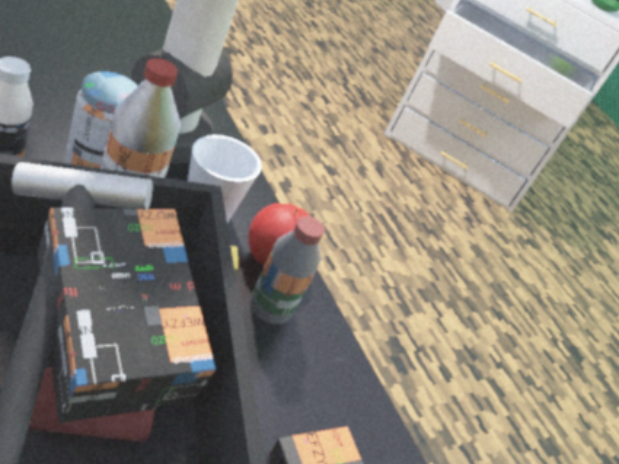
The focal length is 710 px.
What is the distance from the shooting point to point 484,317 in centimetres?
196.1

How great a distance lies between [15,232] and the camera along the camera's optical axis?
0.71 metres

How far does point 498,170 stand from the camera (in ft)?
7.76

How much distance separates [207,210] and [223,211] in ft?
0.09

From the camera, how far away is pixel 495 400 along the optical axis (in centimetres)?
174.6

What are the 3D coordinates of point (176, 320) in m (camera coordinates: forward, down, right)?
(0.571, 0.069, -0.104)

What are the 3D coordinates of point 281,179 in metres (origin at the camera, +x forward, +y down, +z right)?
(2.089, -0.157, -0.079)

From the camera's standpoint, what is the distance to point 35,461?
591 millimetres

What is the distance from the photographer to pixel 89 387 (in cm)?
51.5

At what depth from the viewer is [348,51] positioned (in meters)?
2.90

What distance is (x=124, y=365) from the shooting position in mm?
529
